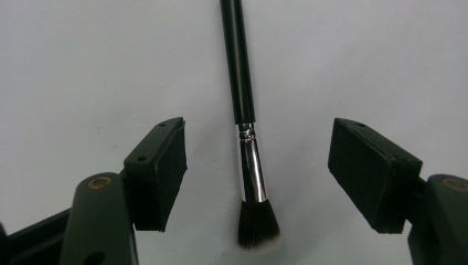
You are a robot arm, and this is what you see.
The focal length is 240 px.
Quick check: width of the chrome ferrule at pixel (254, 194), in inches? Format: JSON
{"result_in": 0.4}
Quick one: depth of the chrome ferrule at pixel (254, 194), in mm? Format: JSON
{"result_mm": 141}
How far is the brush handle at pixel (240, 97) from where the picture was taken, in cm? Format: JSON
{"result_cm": 13.5}
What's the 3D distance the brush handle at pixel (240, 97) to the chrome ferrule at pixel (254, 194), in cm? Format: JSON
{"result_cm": 5.7}
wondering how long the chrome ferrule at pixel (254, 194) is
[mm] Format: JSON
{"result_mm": 46}
